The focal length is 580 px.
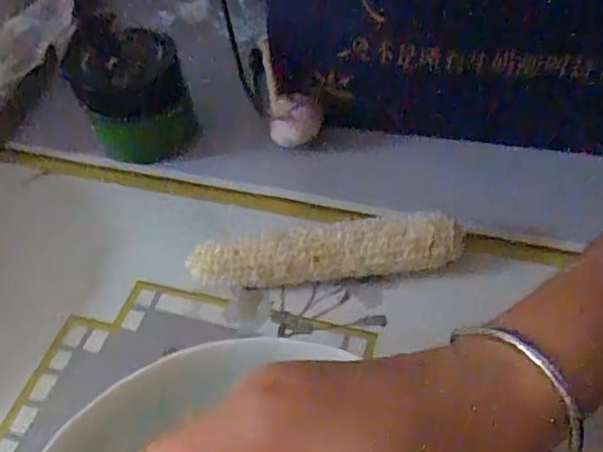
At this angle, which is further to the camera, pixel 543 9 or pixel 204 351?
pixel 543 9

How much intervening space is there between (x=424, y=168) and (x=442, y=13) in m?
0.13

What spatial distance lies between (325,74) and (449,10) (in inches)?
3.93

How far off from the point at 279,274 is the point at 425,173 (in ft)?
0.55

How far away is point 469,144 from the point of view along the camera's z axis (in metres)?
0.41

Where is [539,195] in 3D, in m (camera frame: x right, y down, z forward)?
(0.179, -0.023, 0.427)

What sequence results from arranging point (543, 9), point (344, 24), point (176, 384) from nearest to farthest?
point (176, 384)
point (543, 9)
point (344, 24)

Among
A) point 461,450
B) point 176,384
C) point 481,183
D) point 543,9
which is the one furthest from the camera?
point 481,183

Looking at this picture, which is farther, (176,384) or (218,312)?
(218,312)

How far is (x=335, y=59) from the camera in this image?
15.10 inches

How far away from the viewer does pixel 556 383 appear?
18.1cm

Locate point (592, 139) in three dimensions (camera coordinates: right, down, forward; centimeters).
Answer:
(19.7, -5.8, 38.6)

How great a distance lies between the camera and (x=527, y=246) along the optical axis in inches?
13.67

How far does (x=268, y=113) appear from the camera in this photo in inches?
15.83

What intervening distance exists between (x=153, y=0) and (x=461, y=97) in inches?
12.14

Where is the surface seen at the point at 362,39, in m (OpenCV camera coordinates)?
(0.038, -0.115, 0.361)

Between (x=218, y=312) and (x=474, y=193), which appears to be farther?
(x=474, y=193)

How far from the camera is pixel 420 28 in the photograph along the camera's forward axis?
33.9 centimetres

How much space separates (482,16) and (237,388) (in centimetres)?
25.5

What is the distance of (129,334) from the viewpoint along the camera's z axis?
0.33 meters

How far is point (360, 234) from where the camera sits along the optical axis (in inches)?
12.71

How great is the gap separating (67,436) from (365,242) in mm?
175

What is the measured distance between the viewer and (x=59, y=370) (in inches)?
12.52
